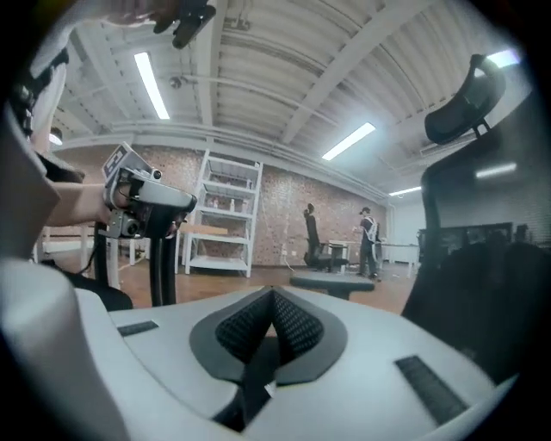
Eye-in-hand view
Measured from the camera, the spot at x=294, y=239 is 2.87 m away.
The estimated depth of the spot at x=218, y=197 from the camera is 2.43 m.
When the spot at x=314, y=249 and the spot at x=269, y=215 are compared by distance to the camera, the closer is the spot at x=314, y=249.
